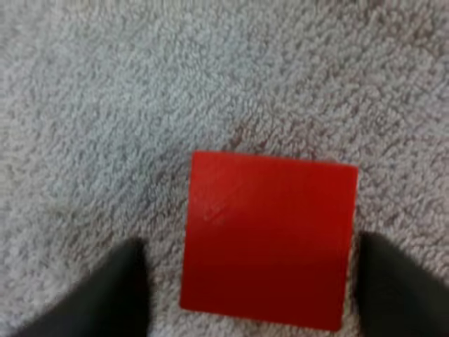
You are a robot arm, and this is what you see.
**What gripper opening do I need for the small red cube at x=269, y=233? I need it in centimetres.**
4.2

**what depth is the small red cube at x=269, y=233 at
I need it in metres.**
0.109

